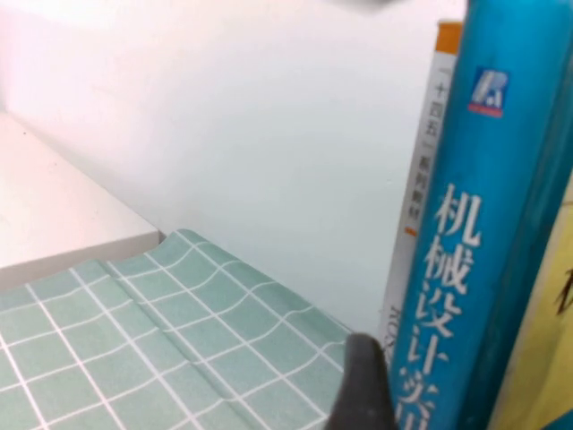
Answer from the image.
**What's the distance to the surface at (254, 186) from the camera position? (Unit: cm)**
50.1 cm or so.

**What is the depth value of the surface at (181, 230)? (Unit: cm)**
It's about 57.4 cm away.

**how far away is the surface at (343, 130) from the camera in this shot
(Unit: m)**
I'd say 0.413 m.

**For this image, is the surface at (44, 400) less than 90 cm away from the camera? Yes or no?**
yes

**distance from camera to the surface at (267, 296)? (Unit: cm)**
About 47.7 cm.

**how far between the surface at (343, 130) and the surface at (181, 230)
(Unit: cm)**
I'd say 23.5 cm.

